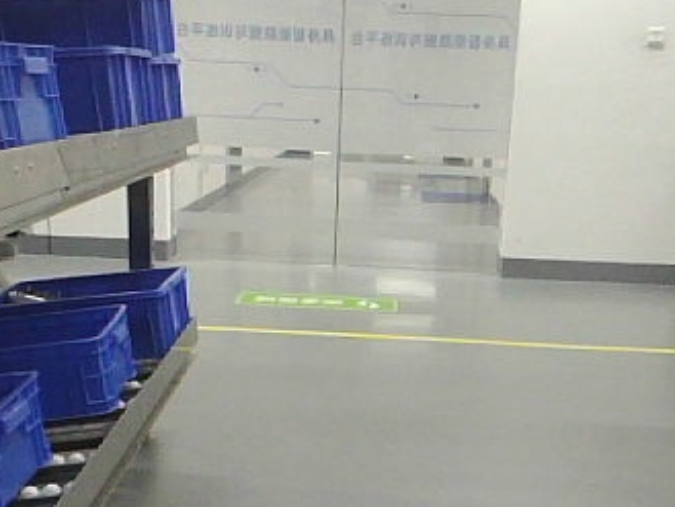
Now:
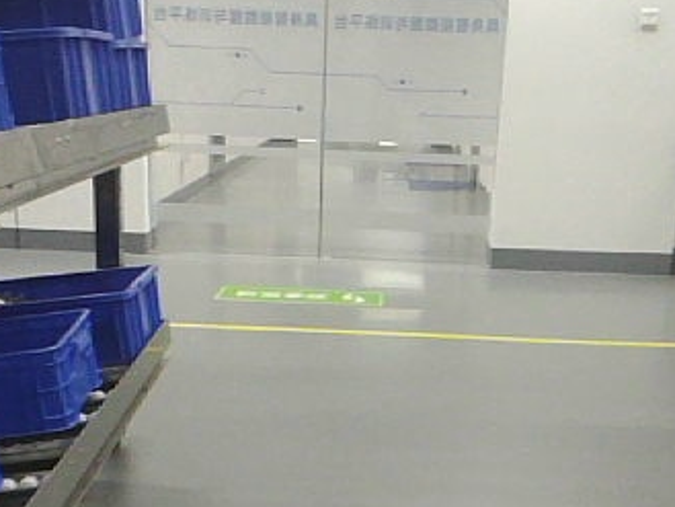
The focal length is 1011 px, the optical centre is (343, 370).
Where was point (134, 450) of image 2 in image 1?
[163, 441]
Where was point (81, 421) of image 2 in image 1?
[120, 407]
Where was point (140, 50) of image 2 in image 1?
[173, 66]
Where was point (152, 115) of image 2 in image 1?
[184, 127]
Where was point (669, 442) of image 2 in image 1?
[670, 440]
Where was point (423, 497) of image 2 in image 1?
[435, 487]
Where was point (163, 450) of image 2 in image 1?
[189, 442]
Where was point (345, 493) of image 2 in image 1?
[361, 482]
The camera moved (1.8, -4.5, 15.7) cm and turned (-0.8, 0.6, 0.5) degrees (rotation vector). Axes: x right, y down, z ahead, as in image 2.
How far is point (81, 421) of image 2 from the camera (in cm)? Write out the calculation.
Match in image 1: (120, 407)
Lens distortion: small
With the camera's turn undone = (120, 407) rotated by (0.8, -0.6, -0.5) degrees = (109, 395)
Disparity in x = 109 - 81 = 28 px
Pixels from centre = 109 - 343 = -234 px
Depth = (focal length * move right - pixels from centre * move ahead) / disparity = (1011 * 1.8 - (-234) * 15.7) / 28 = (1819.8 - (-3673.8)) / 28 = 5493.6 / 28 = 196.2 cm
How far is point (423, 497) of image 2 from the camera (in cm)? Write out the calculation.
Match in image 1: (435, 487)
Lens distortion: small
With the camera's turn undone = (435, 487) rotated by (0.8, -0.6, -0.5) degrees = (425, 472)
Disparity in y = 472 - 497 = -25 px
Pixels from centre = 472 - 370 = 102 px
Depth = (focal length * move down - pixels from centre * move ahead) / disparity = (1011 * (-4.5) - 102 * 15.7) / (-25) = (-4549.5 - 1601.4) / (-25) = -6150.9 / (-25) = 246.0 cm
